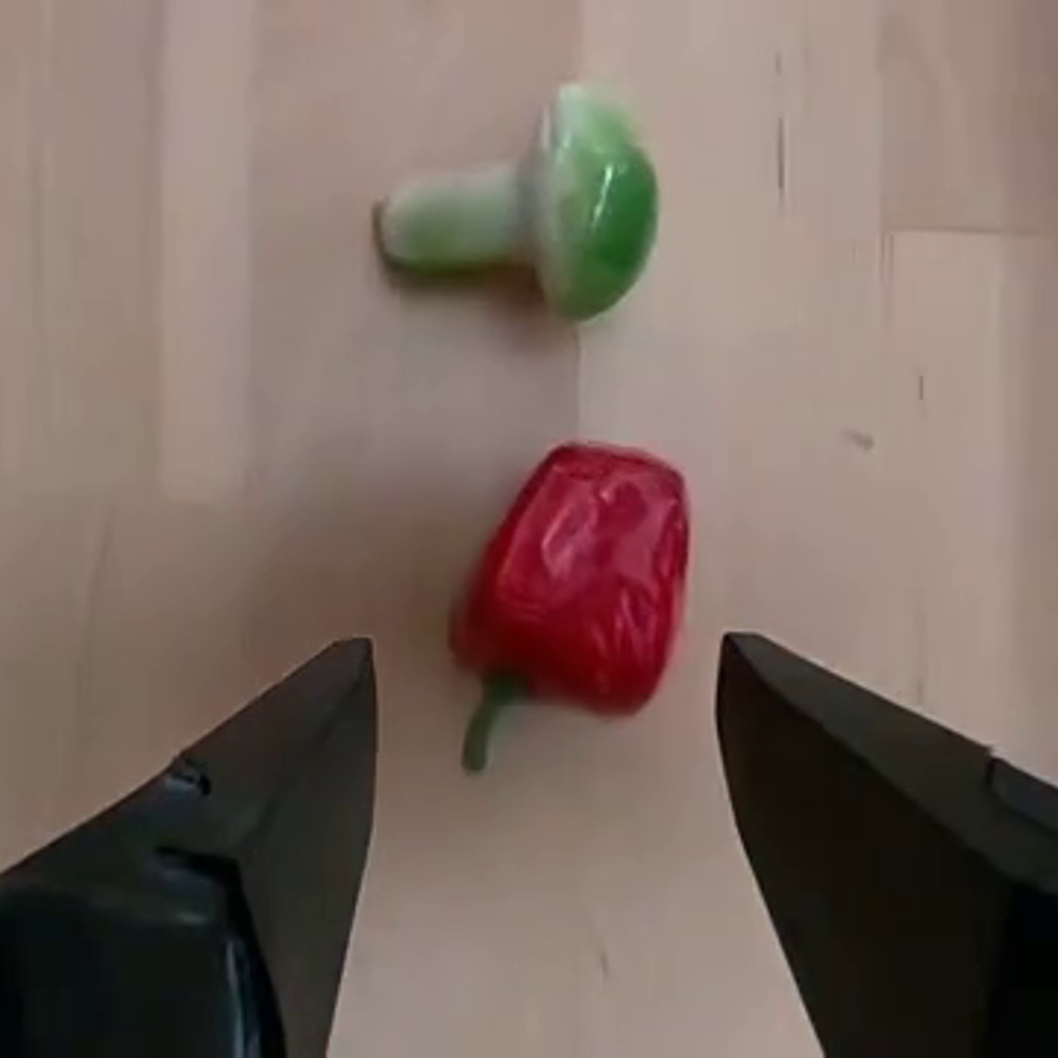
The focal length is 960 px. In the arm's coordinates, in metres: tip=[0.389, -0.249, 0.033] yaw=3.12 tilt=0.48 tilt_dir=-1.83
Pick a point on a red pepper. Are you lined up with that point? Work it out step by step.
Red pepper: pixel (580, 577)
Spot straight below the gripper: (520, 688)
Error right in the picture ≈ 0.007 m
Error up in the picture ≈ 0.014 m
Picture right, in the arm's axes = (cos(yaw), sin(yaw)) = (cos(3.12), sin(3.12)) = (-1.000, 0.022)
Picture up, in the arm's axes = (-sin(yaw), cos(yaw)) = (-0.022, -1.000)
Move = error right × picture right + error up × picture up = 0.007 × (-1.000, 0.022) + 0.014 × (-0.022, -1.000) = (-0.007, -0.014) m
New position = tip + move = (0.389, -0.249) + (-0.007, -0.014) = (0.382, -0.263) m
Length of the move = √((-0.007)² + (-0.014)²) = 0.016 m
Lined up (within 0.02 m)? 0.016 < 0.02, so yes
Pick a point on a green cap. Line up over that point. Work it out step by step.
Green cap: pixel (548, 216)
Spot straight below the gripper: (520, 688)
Error right in the picture ≈ 0.002 m
Error up in the picture ≈ 0.057 m
Picture right, in the arm's axes = (cos(yaw), sin(yaw)) = (cos(3.12), sin(3.12)) = (-1.000, 0.022)
Picture up, in the arm's axes = (-sin(yaw), cos(yaw)) = (-0.022, -1.000)
Move = error right × picture right + error up × picture up = 0.002 × (-1.000, 0.022) + 0.057 × (-0.022, -1.000) = (-0.003, -0.057) m
New position = tip + move = (0.389, -0.249) + (-0.003, -0.057) = (0.386, -0.306) m
Length of the move = √((-0.003)² + (-0.057)²) = 0.057 m
Already lined up (within 0.02 m)? 0.057 ≥ 0.02, so no
